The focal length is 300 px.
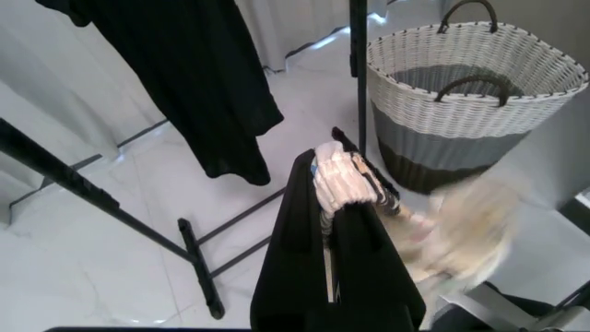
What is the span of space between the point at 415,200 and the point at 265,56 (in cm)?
98.2

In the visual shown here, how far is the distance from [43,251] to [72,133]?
50.5 centimetres

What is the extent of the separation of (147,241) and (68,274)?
32.1 cm

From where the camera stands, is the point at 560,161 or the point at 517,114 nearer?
the point at 517,114

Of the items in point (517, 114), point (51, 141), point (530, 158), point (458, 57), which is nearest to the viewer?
point (517, 114)

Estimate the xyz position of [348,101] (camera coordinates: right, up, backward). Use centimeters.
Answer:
(25.3, 30.2, -137.0)

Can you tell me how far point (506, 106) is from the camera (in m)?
0.680

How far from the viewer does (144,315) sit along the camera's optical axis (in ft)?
3.313

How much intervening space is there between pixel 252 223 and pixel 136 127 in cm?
82.3

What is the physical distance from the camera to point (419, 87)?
103.8 cm

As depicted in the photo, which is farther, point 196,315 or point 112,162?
point 112,162

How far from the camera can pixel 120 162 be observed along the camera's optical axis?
142.4cm

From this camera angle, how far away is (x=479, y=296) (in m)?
0.636

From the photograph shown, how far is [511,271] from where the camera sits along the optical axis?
88.7 centimetres

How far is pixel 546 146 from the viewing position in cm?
107.3

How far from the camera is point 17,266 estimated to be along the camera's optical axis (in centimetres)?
120.4

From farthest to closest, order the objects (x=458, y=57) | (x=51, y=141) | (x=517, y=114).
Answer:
1. (x=51, y=141)
2. (x=458, y=57)
3. (x=517, y=114)

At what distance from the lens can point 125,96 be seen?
1341 millimetres

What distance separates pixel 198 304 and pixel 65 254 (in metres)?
0.644

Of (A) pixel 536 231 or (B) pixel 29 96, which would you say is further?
(B) pixel 29 96

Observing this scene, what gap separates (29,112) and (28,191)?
1.425 feet

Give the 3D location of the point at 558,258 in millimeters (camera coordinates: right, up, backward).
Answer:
(789, -269, -885)

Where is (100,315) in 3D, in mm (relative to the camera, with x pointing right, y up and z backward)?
(-671, -516, -1037)
